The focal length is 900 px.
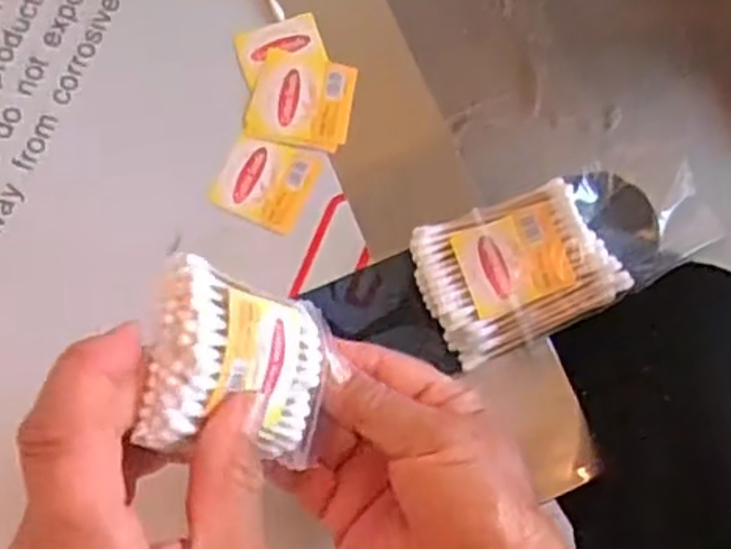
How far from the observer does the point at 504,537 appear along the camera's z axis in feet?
0.98

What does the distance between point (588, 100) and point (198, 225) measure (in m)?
0.61

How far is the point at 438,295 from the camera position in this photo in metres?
0.39

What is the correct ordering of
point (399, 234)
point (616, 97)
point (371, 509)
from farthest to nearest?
point (616, 97)
point (399, 234)
point (371, 509)

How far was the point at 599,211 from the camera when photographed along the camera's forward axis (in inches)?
15.32

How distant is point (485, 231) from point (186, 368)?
0.567 ft

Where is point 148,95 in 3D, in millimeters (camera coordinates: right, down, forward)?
(-105, -86, 433)

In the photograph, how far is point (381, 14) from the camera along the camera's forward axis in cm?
43.1

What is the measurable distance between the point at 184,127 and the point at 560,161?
0.59m

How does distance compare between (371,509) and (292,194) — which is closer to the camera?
(371,509)

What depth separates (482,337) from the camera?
1.256 feet

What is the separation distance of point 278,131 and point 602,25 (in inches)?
22.56

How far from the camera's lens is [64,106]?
0.43m

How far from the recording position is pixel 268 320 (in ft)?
0.95

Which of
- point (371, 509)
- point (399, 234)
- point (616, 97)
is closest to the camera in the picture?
point (371, 509)

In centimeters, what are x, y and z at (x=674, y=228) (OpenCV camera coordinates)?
(13.4, -2.0, 38.7)

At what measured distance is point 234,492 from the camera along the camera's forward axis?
0.26 m

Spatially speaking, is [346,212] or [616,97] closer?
[346,212]

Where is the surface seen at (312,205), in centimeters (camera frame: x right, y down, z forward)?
(-2.4, -3.2, 41.4)

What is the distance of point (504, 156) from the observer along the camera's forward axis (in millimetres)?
939

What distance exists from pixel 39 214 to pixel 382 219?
0.16m

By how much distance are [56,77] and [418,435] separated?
259 mm

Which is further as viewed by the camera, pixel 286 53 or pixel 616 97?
pixel 616 97
